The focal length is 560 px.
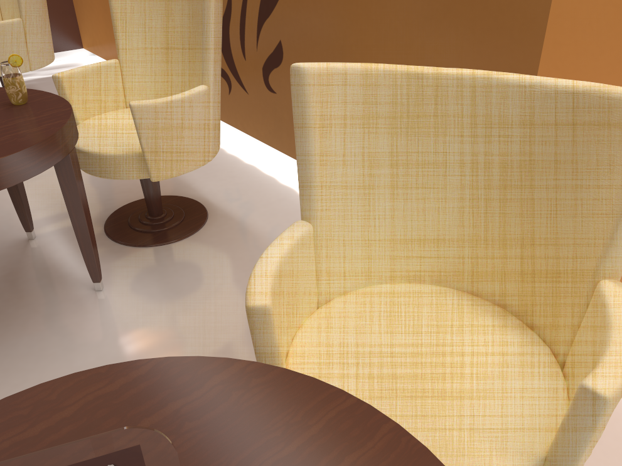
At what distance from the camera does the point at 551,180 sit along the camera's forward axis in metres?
1.16

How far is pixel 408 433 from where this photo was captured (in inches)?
30.0

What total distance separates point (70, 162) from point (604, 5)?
1685mm

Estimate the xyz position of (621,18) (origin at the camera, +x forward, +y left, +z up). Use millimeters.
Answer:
(1481, -826, 572)

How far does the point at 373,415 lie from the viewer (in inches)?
31.1

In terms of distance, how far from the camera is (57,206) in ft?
9.09

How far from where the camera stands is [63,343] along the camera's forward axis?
1921mm

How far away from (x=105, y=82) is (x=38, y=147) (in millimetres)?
941

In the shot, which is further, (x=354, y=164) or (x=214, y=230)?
(x=214, y=230)

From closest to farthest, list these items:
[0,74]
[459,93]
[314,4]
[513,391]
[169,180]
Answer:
[513,391], [459,93], [314,4], [169,180], [0,74]

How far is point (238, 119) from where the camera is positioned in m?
3.32

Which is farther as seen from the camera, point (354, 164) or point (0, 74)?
point (0, 74)

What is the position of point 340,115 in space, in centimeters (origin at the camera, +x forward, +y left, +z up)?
(121, -6, 25)

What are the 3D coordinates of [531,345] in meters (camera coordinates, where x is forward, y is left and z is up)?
(1.21, -0.48, -0.25)

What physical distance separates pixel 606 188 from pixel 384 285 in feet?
1.84

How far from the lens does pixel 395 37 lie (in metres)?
2.13

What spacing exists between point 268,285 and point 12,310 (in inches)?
57.2

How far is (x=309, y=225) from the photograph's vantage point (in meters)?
1.26

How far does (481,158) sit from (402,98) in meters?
0.22

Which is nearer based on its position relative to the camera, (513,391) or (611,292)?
(611,292)

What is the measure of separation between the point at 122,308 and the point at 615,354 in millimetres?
1683

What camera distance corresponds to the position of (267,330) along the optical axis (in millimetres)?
1044

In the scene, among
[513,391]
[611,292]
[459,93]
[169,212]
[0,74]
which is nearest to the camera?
[611,292]
